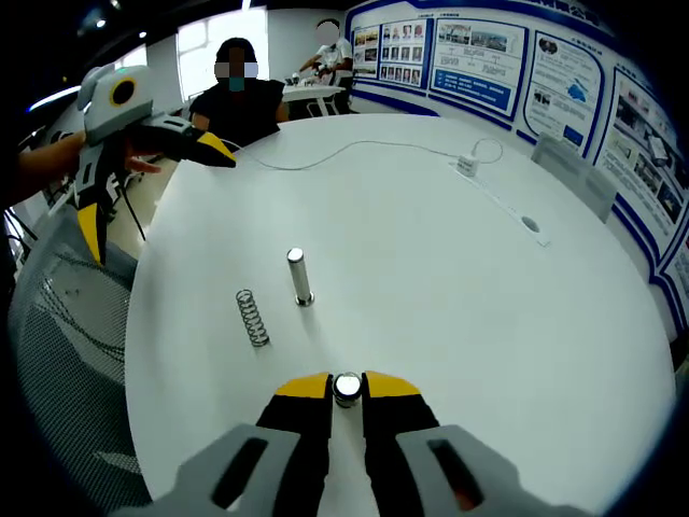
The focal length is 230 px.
Give me the direct distance from the white power strip at <501, 198> to the loose spring at <253, 317>. (Unit: millimetres) 435
what is distance of the loose spring at <253, 317> to the camera
(Unit: millimetres) 174
Looking at this photo, what's the depth of pixel <178, 338>? (Unit: millimetres) 160
